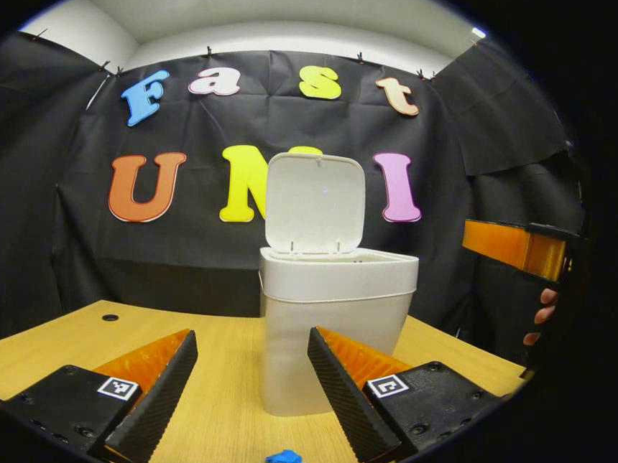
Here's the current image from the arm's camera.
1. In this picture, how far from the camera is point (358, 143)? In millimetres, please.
775 millimetres.
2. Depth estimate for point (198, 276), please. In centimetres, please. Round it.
It's about 59 centimetres away.
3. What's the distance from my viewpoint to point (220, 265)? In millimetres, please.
About 622 millimetres.
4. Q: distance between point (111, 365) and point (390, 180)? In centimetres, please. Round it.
Looks like 85 centimetres.
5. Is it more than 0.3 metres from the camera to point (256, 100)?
yep
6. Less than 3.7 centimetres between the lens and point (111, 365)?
nope
